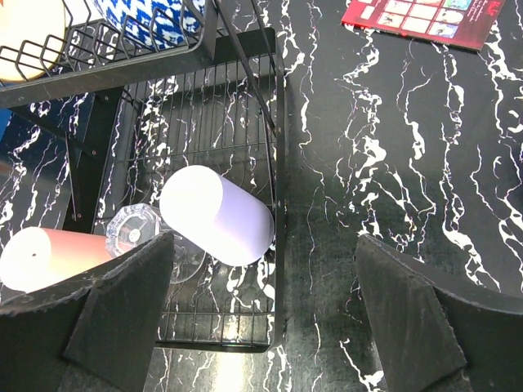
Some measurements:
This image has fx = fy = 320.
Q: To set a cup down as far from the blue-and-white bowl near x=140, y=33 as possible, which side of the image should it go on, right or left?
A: right
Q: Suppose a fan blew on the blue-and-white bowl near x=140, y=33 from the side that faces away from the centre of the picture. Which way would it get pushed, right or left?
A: right
